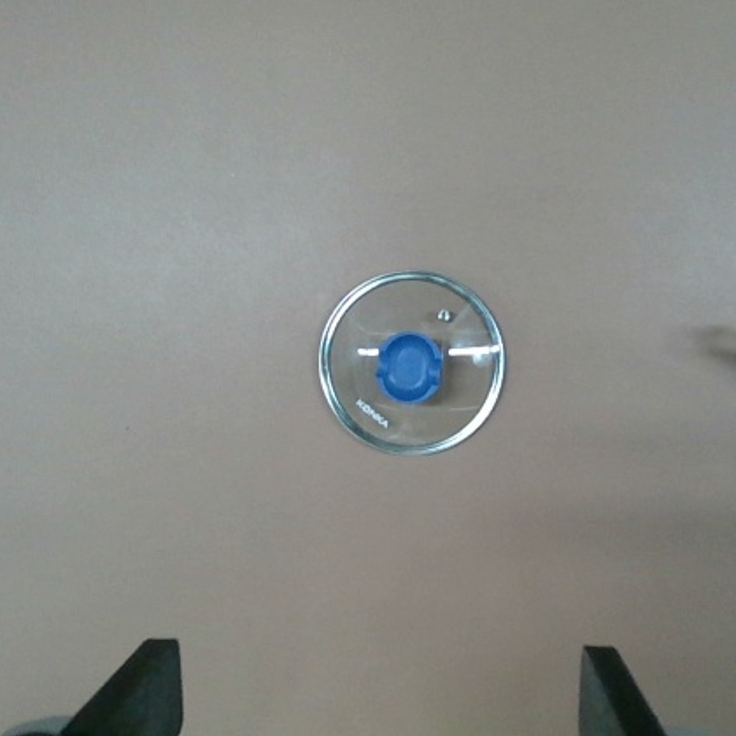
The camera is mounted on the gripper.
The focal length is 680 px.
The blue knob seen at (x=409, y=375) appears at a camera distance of 59.1 cm.
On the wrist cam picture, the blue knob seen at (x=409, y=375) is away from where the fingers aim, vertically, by 7.0 cm up.
